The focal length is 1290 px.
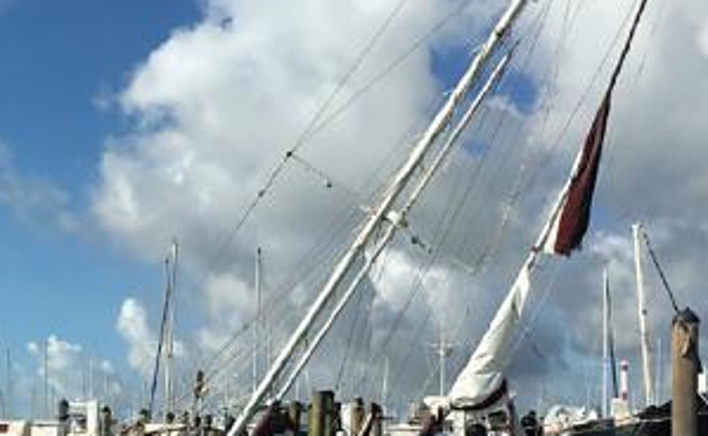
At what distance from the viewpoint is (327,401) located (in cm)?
3924

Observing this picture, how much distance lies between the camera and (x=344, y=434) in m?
53.4

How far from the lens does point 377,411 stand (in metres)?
37.9

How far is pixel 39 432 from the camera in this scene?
60.6 metres

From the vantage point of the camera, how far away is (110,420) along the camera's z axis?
66.4 meters

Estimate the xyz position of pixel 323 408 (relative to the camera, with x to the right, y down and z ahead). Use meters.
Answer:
(-0.94, 5.81, 39.03)

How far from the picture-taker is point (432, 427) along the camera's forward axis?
108 ft

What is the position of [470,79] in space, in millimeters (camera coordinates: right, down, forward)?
(2999, -3568, 33833)

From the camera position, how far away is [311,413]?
39.3 m

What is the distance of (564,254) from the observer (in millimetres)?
35383

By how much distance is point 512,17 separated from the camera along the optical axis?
111ft
